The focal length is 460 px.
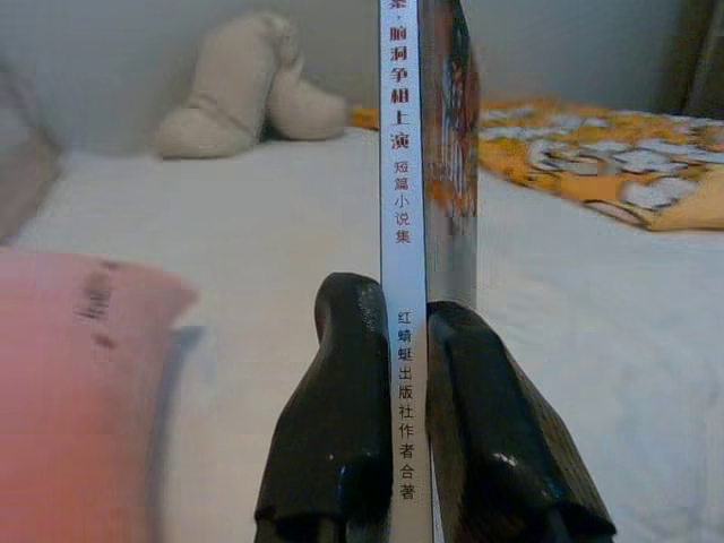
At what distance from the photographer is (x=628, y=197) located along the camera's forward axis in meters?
0.700

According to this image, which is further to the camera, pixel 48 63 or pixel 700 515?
pixel 48 63

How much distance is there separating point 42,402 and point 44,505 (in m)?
0.043

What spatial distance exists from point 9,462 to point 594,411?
357 millimetres

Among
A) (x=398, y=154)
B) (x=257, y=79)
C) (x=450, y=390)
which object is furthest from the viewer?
(x=257, y=79)

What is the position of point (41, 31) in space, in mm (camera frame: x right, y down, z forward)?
(-670, -501, 942)

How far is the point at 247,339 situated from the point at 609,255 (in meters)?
0.446

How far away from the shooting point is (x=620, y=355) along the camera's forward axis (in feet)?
1.320

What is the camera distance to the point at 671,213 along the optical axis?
63.8 centimetres

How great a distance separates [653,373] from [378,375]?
0.399 m

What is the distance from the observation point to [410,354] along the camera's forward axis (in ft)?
0.303

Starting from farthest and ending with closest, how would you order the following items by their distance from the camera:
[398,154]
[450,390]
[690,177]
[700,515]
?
[690,177] > [700,515] > [398,154] > [450,390]

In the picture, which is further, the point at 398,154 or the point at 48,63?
the point at 48,63

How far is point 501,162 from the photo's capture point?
89.5 centimetres

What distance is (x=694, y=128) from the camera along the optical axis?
109.6cm

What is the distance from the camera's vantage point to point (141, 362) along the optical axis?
0.862ft

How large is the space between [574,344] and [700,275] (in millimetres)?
225

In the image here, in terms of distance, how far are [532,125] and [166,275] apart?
109.4 centimetres

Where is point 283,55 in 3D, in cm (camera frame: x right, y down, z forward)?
(-19.5, -50.9, 107.1)

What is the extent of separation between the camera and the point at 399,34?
3.89 inches

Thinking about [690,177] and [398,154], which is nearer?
[398,154]

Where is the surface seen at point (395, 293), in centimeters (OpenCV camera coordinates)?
(0.6, 0.4, 9.4)

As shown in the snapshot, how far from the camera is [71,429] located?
0.661 feet
